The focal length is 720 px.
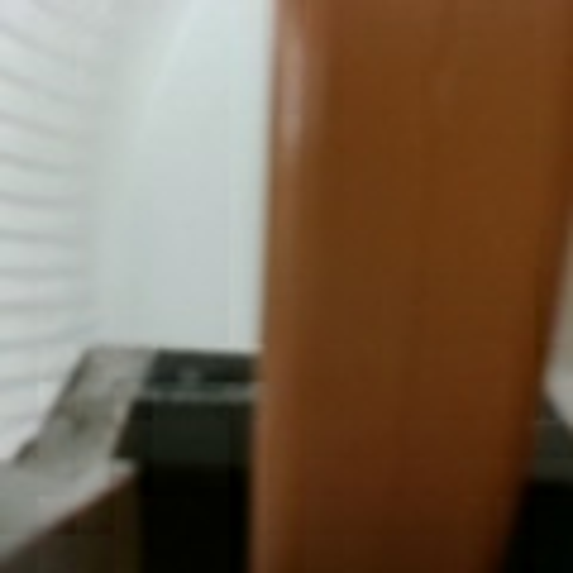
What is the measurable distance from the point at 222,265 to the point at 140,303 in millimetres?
24

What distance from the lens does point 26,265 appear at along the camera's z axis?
160mm

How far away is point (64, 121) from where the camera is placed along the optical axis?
0.494 ft

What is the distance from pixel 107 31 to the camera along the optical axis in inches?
5.58

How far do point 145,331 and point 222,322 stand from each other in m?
0.022

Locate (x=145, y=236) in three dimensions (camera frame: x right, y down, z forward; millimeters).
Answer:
(-35, -15, 154)

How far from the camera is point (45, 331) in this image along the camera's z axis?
16.2cm

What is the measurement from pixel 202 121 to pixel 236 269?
0.099 feet

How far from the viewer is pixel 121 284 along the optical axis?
0.518 ft

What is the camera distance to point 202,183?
145 mm

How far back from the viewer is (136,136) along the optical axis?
0.149 m

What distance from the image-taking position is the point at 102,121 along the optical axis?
0.149 meters

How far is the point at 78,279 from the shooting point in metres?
0.159

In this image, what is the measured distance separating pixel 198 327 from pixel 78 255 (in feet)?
0.110

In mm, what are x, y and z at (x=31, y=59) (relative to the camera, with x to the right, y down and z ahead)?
(-56, -50, 148)

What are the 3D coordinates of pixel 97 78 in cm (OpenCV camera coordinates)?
(-4.2, -4.6, 14.6)

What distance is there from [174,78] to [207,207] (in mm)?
26
